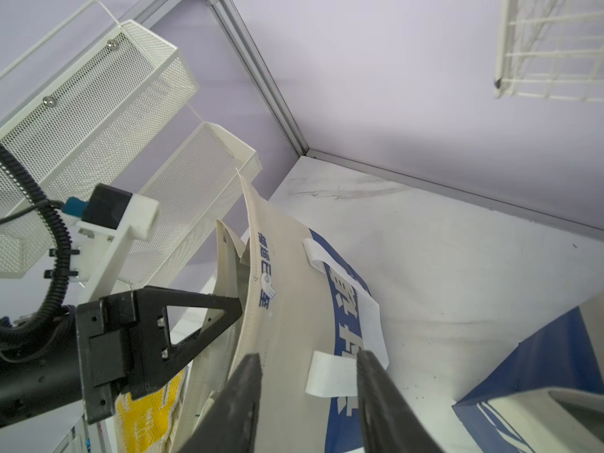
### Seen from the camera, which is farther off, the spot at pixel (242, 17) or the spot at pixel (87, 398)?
the spot at pixel (242, 17)

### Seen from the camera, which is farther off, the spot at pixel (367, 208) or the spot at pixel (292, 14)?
the spot at pixel (367, 208)

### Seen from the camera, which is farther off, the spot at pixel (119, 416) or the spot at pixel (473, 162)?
the spot at pixel (119, 416)

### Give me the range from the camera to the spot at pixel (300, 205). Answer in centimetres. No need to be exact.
58 cm

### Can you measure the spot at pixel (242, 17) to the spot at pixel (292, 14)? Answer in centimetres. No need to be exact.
13 cm

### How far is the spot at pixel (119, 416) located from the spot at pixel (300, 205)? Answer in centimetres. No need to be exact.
53 cm

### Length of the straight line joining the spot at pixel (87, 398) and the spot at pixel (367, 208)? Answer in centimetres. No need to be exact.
45 cm

